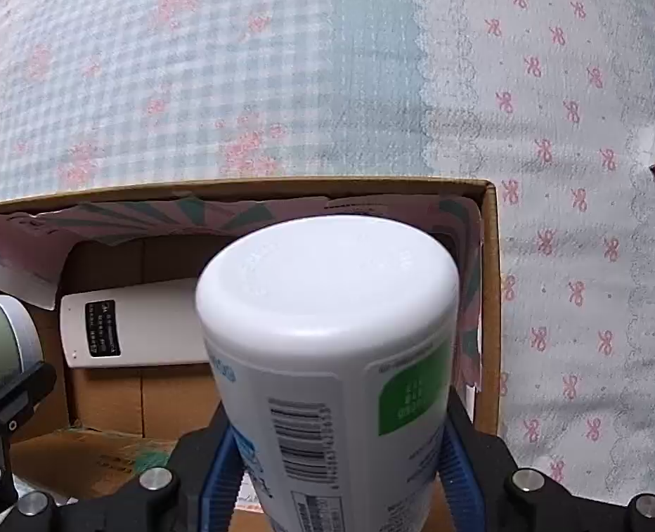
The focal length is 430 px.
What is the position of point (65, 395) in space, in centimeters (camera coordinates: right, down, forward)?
(-20.2, 9.6, 27.8)

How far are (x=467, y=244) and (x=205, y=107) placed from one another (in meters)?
0.217

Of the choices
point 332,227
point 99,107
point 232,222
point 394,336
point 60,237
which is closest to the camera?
point 394,336

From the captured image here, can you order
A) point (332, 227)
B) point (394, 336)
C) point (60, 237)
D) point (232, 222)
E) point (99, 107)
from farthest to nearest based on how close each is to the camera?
point (99, 107) > point (60, 237) > point (232, 222) > point (332, 227) > point (394, 336)

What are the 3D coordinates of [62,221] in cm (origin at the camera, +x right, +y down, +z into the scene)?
(-16.0, -2.9, 22.5)

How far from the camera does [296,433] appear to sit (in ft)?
0.249

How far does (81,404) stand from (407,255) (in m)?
0.309

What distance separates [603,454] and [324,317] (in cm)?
25.1

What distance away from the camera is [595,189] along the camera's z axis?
8.88 inches

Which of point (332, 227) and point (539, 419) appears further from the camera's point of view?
point (539, 419)

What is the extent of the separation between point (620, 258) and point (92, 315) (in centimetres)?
34.4

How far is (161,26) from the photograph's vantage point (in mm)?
318

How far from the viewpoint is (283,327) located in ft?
0.226

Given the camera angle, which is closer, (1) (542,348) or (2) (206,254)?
(1) (542,348)

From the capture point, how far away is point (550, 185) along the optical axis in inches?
9.19

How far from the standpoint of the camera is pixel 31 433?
23.6 centimetres

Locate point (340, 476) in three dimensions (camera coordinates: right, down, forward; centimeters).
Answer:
(0.2, 4.3, 8.1)

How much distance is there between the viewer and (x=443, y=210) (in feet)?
0.604

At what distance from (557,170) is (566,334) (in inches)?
3.90

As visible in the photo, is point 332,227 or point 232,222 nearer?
point 332,227

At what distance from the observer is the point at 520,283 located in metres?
0.235

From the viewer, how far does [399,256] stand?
8.5 centimetres

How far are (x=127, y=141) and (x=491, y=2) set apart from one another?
11.65 inches
